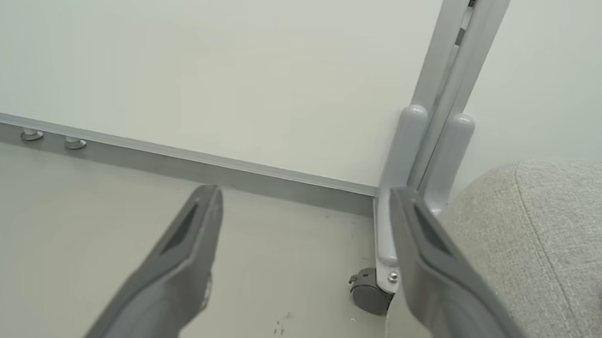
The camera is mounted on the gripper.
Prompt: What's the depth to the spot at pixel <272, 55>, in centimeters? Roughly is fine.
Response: 59 centimeters

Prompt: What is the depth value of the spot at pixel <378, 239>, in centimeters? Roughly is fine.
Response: 61 centimeters

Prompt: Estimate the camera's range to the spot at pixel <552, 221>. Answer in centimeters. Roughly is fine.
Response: 27 centimeters

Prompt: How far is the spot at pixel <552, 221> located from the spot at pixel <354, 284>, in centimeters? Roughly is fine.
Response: 34 centimeters

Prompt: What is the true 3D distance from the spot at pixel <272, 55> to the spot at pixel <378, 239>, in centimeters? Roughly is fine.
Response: 30 centimeters

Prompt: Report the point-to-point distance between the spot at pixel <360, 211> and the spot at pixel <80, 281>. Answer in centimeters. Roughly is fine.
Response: 45 centimeters

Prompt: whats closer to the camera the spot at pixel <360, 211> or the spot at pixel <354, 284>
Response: The spot at pixel <354, 284>

